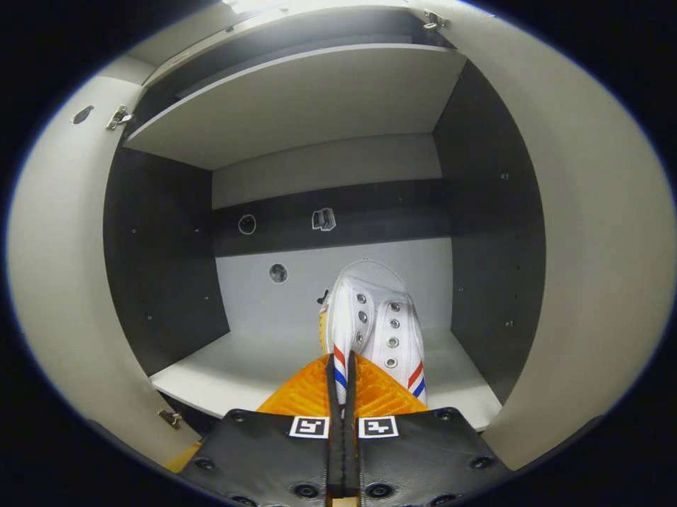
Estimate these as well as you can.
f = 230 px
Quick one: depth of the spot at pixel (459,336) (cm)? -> 32.4cm.
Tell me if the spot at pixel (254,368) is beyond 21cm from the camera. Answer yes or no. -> Yes.
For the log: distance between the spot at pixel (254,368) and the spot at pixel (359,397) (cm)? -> 29.9cm.
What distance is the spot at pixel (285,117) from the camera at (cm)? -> 28.0cm.
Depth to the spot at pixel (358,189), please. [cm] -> 38.1cm.
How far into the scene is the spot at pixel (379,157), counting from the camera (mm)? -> 370mm.
